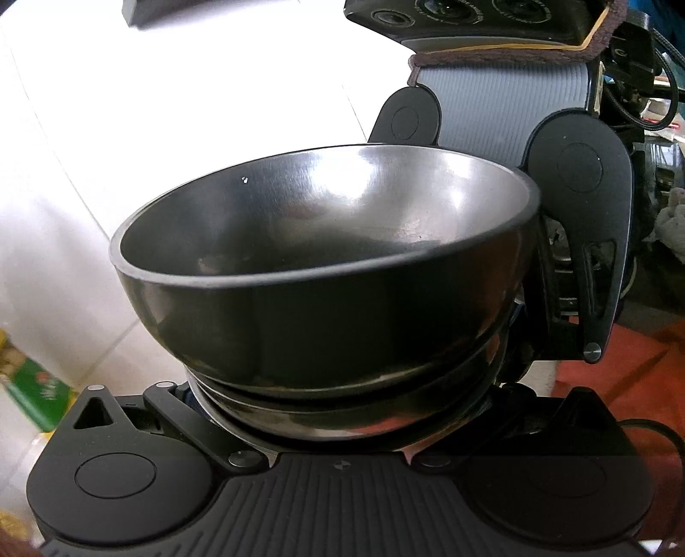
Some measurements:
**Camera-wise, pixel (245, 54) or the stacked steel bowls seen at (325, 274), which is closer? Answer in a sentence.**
The stacked steel bowls seen at (325, 274) is nearer the lens.

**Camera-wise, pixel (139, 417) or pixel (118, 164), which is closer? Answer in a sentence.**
Pixel (139, 417) is nearer the lens.

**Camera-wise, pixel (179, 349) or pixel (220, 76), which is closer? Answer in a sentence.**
Pixel (179, 349) is nearer the lens.

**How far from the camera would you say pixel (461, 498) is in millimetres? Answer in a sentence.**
The depth is 46 mm.

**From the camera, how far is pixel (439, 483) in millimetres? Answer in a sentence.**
Pixel (439, 483) sits about 51 mm away.

